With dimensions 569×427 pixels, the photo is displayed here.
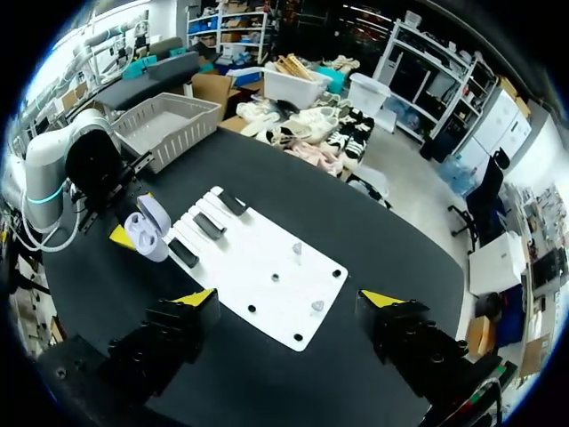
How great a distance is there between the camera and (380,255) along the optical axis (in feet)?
1.107

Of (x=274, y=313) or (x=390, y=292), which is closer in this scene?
(x=274, y=313)

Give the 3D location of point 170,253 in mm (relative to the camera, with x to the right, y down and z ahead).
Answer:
(-200, 50, 269)

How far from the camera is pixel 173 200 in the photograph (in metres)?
0.326

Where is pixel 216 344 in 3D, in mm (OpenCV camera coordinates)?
(-106, 179, 220)

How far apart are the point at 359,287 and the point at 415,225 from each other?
5.068 feet

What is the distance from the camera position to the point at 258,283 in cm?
27.1

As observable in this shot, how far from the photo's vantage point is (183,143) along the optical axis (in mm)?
378

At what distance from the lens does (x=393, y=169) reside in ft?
5.855

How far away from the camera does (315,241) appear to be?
331mm

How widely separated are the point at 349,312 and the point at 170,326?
28.7 cm

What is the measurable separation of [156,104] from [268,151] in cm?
49.4

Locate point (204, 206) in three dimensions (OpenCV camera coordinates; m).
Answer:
(-0.156, -0.031, 0.321)

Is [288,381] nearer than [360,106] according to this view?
Yes

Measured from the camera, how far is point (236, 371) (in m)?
0.205

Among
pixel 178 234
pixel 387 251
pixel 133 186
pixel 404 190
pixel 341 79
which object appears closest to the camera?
pixel 133 186

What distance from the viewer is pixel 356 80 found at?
0.933m

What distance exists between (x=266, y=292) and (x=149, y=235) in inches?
7.42

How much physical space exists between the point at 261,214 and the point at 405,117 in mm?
3023

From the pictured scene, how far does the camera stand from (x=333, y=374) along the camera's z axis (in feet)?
0.721

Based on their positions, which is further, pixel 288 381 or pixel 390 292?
pixel 390 292

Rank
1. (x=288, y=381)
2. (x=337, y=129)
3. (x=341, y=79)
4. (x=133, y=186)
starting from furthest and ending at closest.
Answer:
(x=341, y=79)
(x=337, y=129)
(x=288, y=381)
(x=133, y=186)

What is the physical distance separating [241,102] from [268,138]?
1196mm
